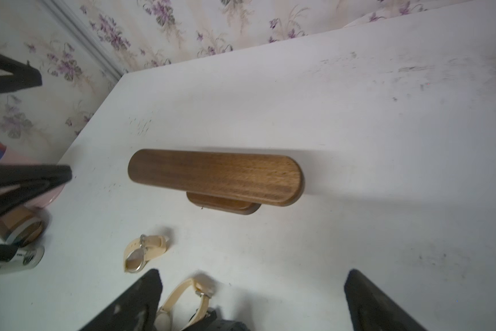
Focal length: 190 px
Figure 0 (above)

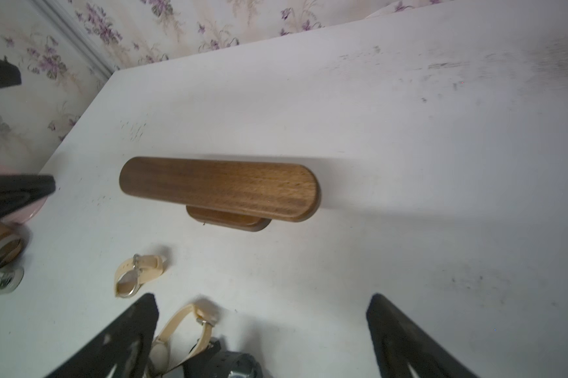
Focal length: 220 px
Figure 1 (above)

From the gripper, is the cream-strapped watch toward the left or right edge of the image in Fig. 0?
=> left
